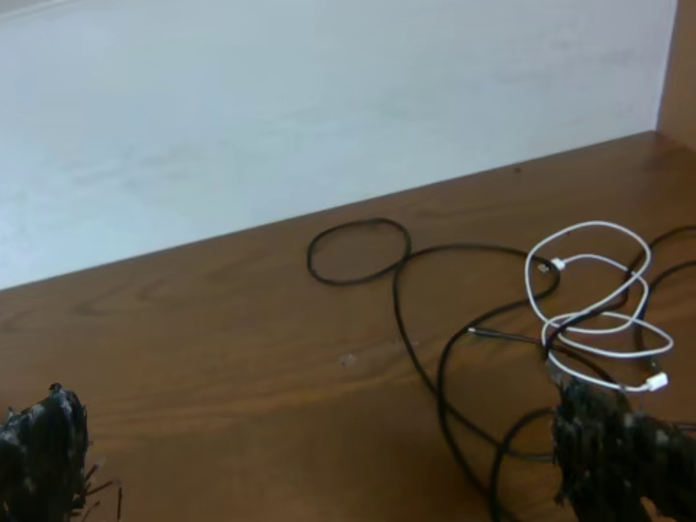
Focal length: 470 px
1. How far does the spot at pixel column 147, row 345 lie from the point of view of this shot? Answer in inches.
22
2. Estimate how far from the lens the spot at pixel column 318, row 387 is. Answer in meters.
0.46
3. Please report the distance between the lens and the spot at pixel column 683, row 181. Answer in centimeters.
63
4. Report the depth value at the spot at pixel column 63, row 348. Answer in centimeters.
57
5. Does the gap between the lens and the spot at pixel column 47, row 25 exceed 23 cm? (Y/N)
Y
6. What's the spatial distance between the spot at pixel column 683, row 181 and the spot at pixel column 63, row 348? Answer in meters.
0.82
